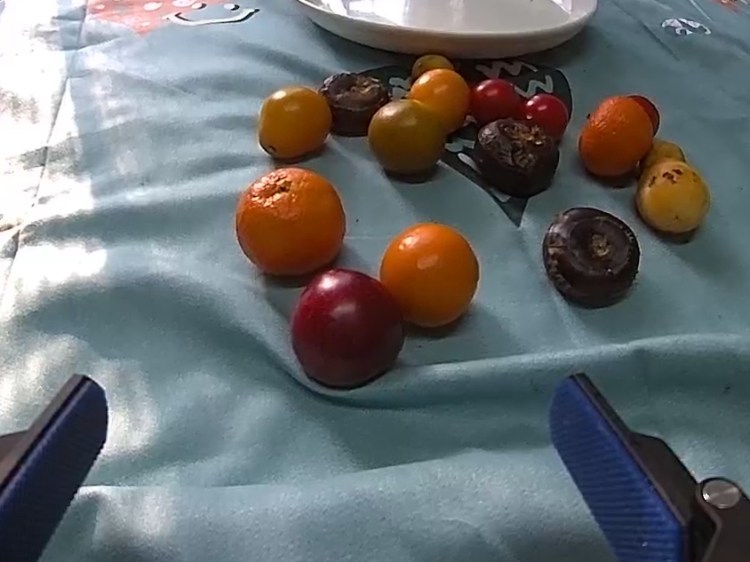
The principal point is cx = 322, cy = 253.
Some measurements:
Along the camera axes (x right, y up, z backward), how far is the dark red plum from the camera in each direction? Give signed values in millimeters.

(7, -34, -177)

